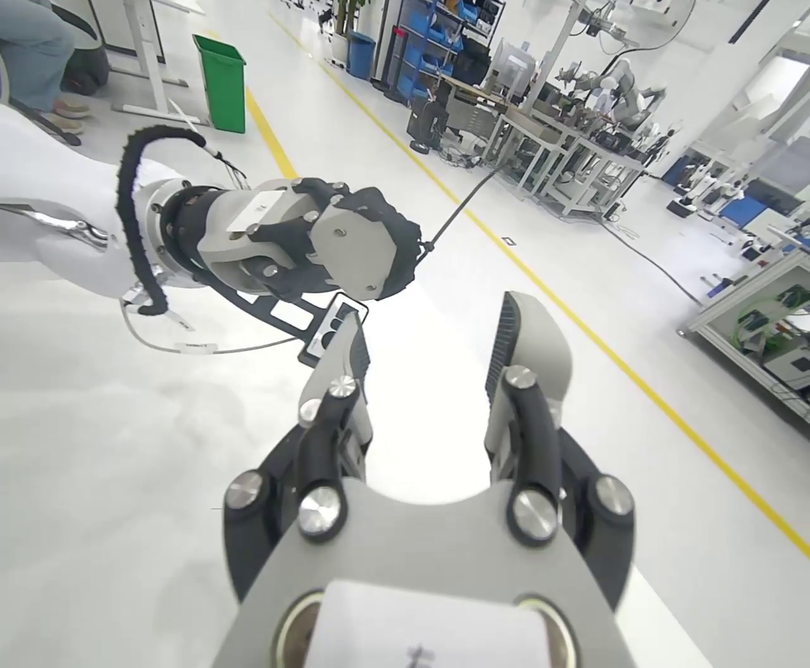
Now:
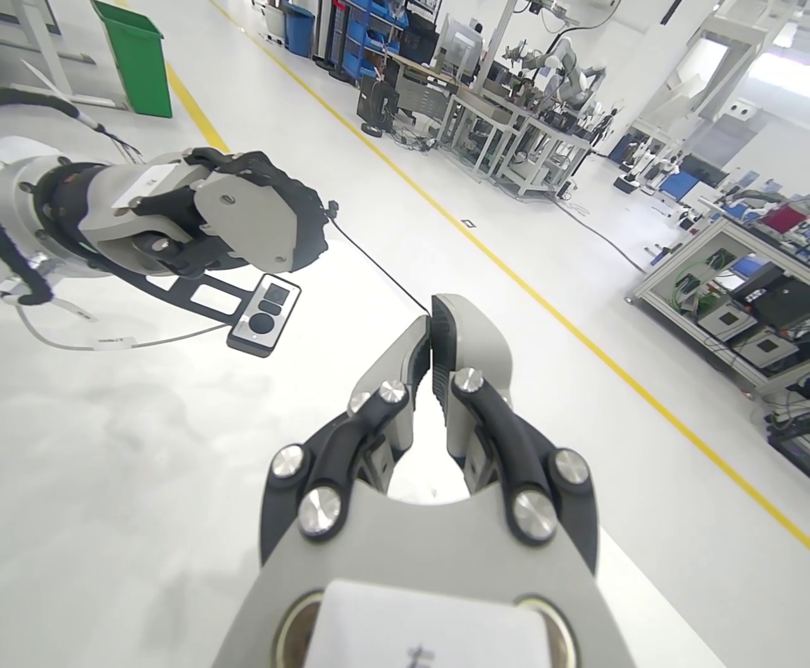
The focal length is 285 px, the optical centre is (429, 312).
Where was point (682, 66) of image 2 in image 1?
[752, 86]
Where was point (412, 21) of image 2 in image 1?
[466, 46]
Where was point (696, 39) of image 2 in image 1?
[770, 58]
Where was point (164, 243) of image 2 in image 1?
[274, 269]
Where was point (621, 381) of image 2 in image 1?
[670, 422]
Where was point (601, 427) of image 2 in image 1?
[645, 472]
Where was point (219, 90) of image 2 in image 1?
[287, 109]
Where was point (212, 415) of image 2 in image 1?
[268, 420]
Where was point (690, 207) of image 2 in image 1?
[756, 235]
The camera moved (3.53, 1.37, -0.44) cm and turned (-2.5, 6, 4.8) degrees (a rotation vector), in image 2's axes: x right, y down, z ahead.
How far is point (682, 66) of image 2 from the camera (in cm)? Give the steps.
In image 1: (752, 86)
Lens distortion: small
With the camera's turn undone = (752, 86) rotated by (2.5, -6, -4.8) degrees = (682, 66)
Disparity in x = 682 − 682 = 0 px, too small to triangulate
Depth by eye ≈ 498.1 cm
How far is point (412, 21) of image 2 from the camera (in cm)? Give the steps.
In image 1: (466, 46)
Lens distortion: small
With the camera's turn undone = (466, 46) rotated by (2.5, -6, -4.8) degrees = (413, 22)
Disparity in x = 413 − 412 = 1 px, too small to triangulate
Depth by eye ≈ 390.1 cm
